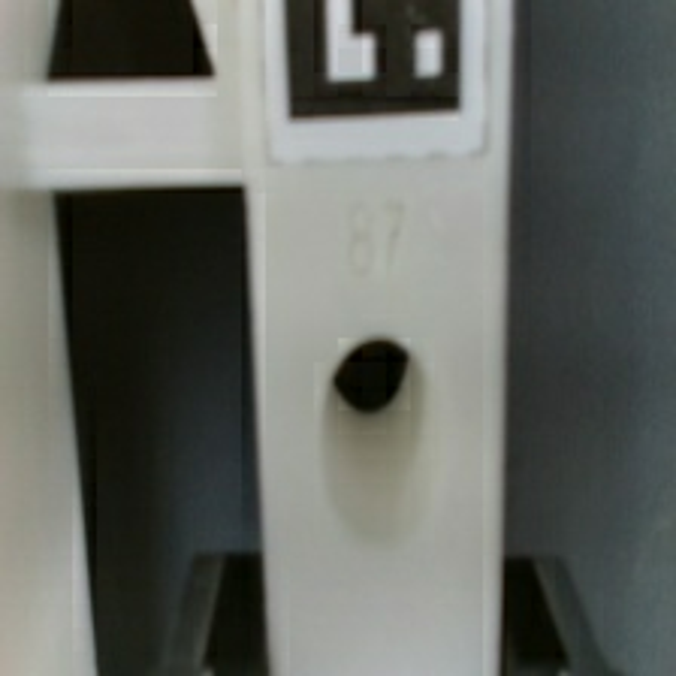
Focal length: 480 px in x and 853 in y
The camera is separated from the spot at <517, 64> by 83 millimeters.
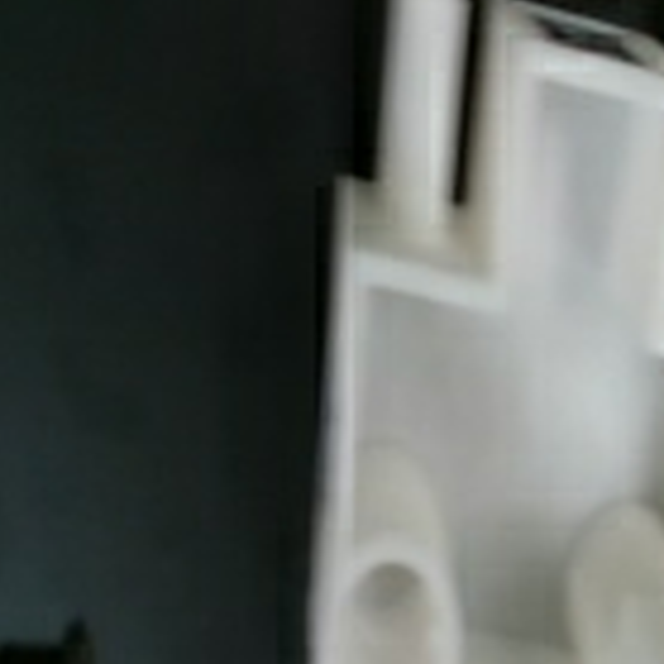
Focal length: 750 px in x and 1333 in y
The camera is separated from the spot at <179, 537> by 206 millimeters.
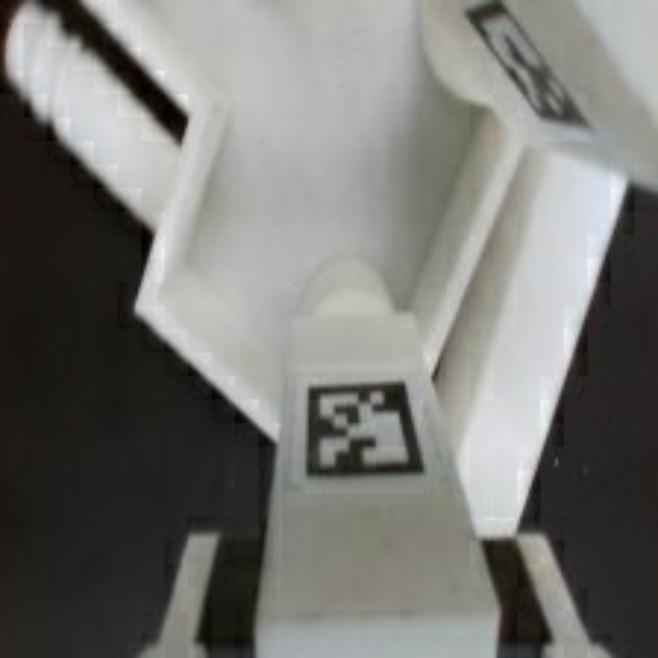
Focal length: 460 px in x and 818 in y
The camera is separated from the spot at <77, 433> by 152 millimeters.
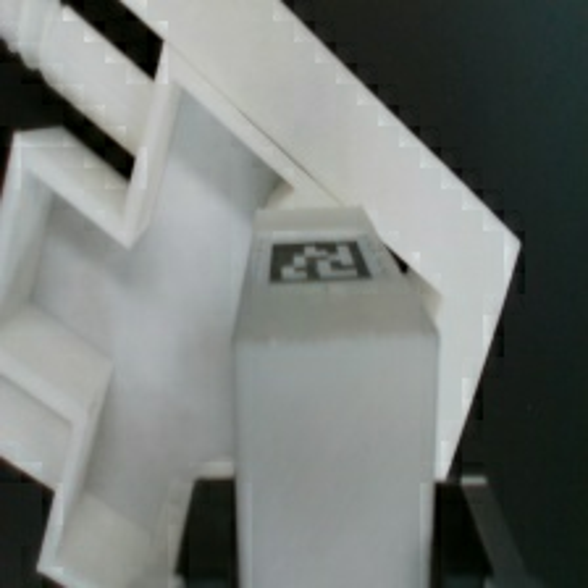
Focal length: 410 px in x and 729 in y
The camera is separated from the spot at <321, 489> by 64 millimeters.
